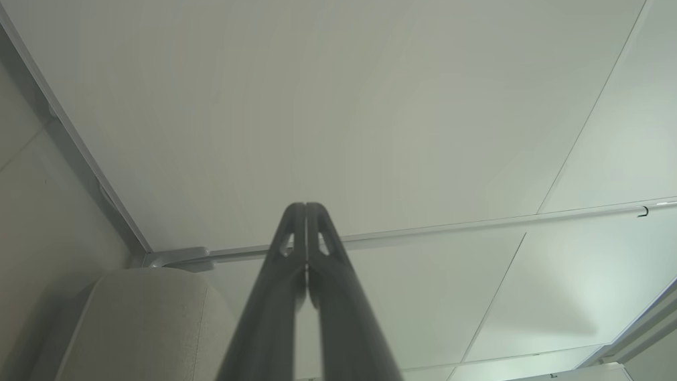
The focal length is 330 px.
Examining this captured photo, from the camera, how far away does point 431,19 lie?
0.53 m

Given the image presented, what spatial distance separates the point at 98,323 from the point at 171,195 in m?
0.33

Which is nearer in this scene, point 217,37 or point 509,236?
point 217,37

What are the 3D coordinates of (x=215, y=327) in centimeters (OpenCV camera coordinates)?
(-22.0, 24.5, 58.5)

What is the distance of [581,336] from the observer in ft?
4.86

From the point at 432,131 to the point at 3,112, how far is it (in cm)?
78.9

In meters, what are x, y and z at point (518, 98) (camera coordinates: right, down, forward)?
(0.353, -0.182, 0.659)

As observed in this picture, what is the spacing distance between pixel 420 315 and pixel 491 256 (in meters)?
0.37

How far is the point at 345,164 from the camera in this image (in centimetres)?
75.2

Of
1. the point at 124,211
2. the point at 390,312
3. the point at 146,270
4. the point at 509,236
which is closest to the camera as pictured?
the point at 146,270

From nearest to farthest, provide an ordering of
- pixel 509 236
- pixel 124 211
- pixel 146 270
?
pixel 146 270, pixel 124 211, pixel 509 236

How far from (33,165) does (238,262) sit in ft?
1.86

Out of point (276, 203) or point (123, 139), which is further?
point (276, 203)

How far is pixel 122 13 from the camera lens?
46.5 cm

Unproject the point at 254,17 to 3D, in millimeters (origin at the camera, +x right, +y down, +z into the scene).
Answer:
(-134, -277, 497)

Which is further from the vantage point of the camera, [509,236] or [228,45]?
[509,236]

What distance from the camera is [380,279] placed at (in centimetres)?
103.6

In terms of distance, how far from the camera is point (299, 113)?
2.102 ft

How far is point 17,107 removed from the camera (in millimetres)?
503

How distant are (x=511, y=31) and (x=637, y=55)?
268mm

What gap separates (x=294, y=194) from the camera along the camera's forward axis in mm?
808

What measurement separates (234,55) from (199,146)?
0.23m

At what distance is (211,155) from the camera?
2.283ft
